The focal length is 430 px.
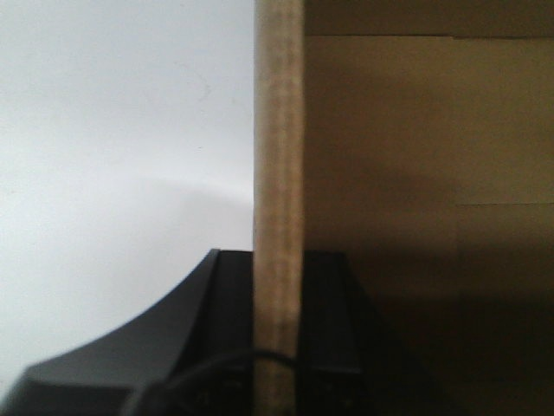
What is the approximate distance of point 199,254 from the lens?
349 mm

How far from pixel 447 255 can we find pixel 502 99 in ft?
0.40

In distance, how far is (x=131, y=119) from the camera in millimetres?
350

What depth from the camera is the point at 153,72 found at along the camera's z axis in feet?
1.23

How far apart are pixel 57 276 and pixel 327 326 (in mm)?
314

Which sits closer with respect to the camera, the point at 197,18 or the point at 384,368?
the point at 384,368

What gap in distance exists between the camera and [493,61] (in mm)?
320

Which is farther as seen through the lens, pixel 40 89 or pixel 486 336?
pixel 40 89

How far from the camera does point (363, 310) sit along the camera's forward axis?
89 millimetres

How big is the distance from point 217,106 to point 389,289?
0.21m

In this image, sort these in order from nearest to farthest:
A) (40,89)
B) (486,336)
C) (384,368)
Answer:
(384,368) < (486,336) < (40,89)

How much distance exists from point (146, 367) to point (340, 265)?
0.182 ft

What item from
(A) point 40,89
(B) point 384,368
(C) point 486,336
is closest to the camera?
(B) point 384,368

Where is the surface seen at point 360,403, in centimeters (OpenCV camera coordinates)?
(1.4, 3.2, 6.4)

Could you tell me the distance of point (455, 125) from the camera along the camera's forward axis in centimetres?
30.3

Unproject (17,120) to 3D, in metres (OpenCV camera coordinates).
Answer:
(-0.211, -0.056, 0.365)

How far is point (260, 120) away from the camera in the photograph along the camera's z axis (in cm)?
8.1

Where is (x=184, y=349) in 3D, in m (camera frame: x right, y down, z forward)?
(-0.013, 0.026, 0.070)

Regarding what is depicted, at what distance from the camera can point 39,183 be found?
1.140 feet

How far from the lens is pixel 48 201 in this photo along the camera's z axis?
343 millimetres

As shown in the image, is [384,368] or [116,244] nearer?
[384,368]

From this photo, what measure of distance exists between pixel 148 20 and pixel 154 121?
0.334 ft
